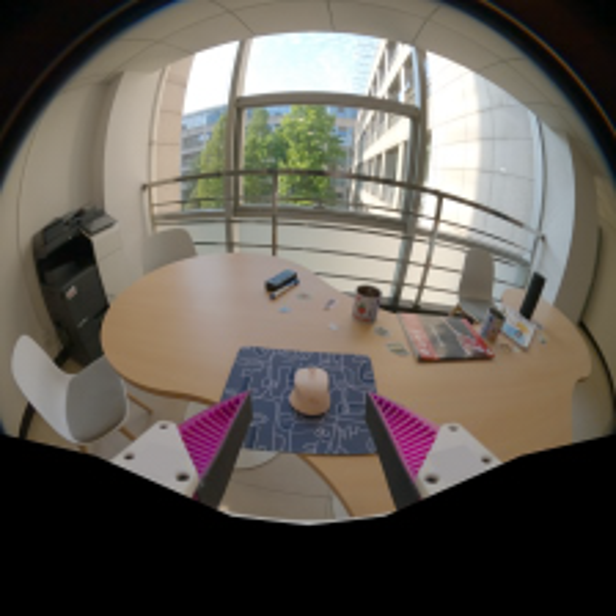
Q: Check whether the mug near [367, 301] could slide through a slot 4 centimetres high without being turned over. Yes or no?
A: No
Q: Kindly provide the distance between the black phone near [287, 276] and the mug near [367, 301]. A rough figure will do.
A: About 32 centimetres
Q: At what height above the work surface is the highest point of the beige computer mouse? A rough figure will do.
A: About 5 centimetres
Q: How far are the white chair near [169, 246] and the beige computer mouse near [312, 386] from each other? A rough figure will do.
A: About 132 centimetres
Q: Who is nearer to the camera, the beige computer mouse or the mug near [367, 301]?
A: The beige computer mouse
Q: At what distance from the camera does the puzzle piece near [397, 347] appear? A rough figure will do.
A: About 58 centimetres
